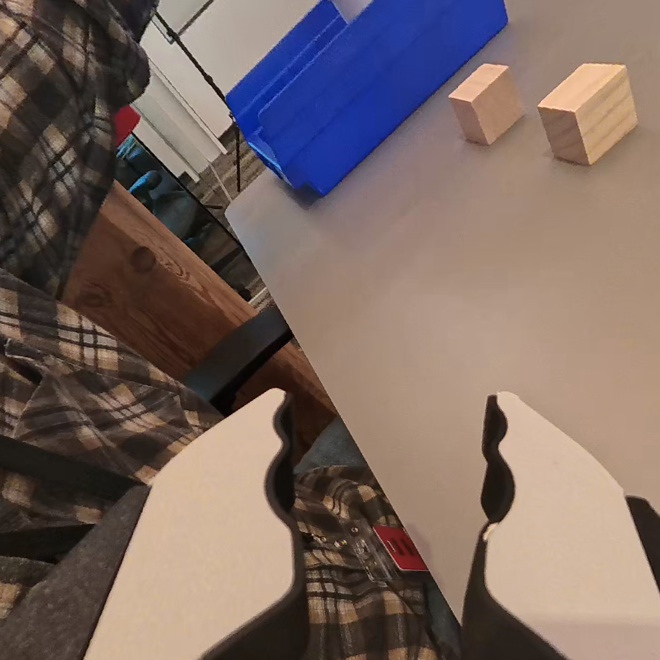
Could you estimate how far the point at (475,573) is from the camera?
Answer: around 6.7 centimetres
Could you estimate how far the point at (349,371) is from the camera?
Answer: around 35.2 centimetres
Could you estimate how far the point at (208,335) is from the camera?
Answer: around 88.6 centimetres
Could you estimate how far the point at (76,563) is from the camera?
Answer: around 7.5 centimetres
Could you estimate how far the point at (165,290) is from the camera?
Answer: around 84.0 centimetres
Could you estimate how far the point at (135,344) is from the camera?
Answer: around 86.0 centimetres
